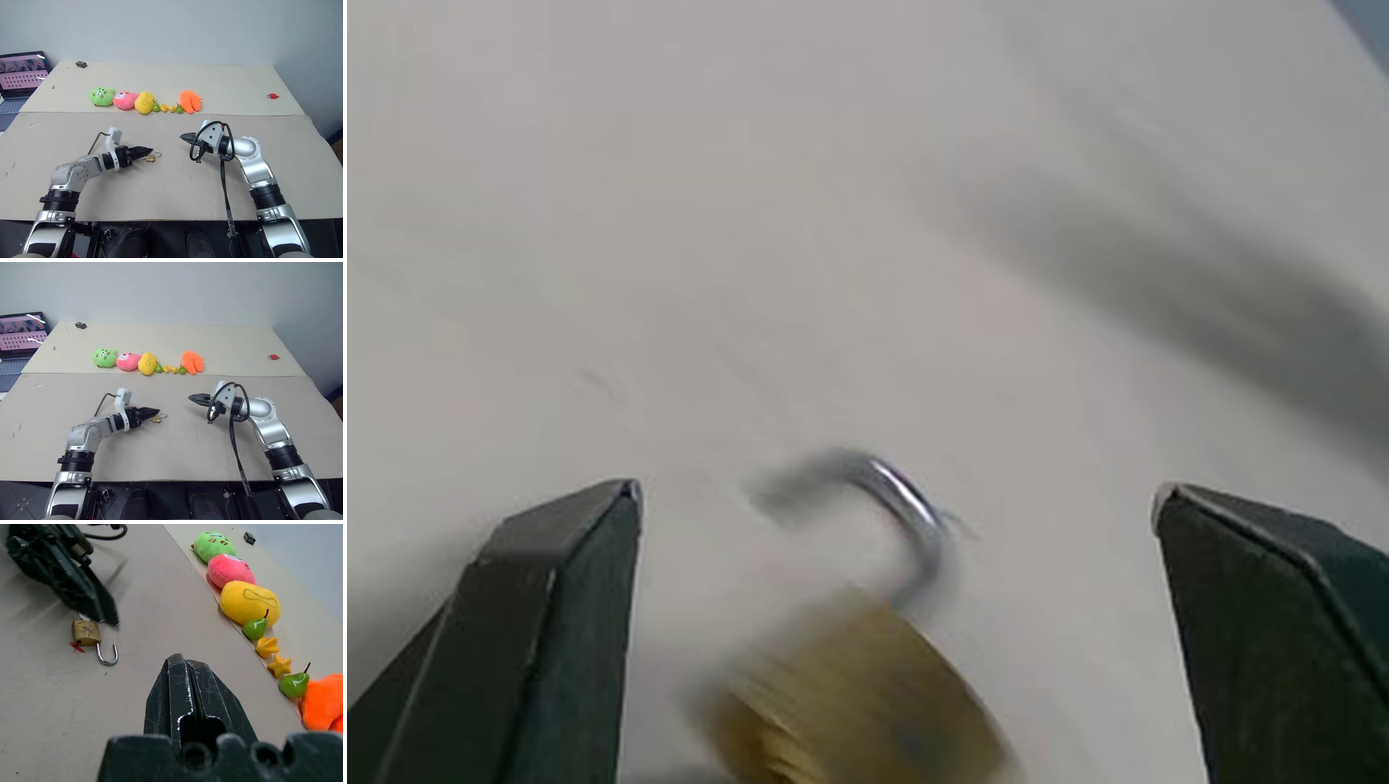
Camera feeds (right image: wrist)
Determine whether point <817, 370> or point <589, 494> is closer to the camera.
point <589, 494>
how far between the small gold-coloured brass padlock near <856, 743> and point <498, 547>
1.6 in
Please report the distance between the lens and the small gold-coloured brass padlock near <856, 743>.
4.1 in
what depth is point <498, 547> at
3.2 in
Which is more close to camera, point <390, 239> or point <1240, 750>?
point <1240, 750>
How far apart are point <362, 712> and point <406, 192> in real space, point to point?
2.8 in
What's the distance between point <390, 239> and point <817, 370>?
2.1 in
